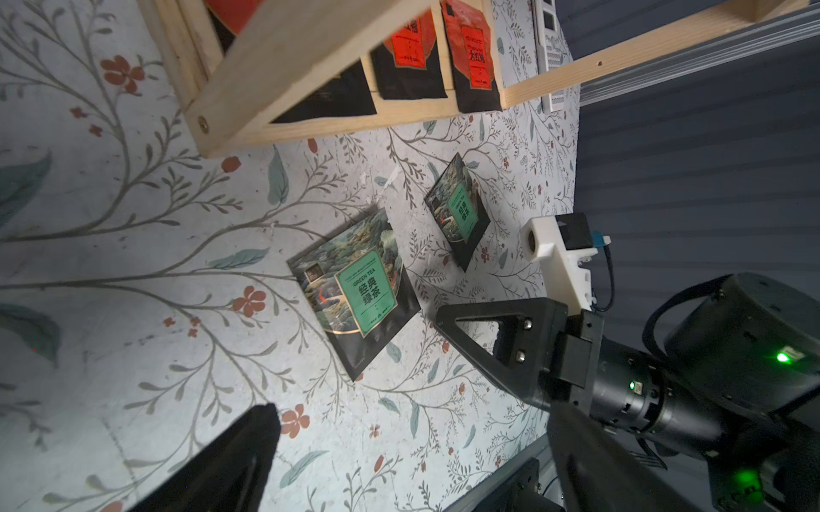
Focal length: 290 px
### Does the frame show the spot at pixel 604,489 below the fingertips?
yes

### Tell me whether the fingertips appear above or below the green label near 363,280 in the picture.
below

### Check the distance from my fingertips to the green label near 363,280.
11.6 cm

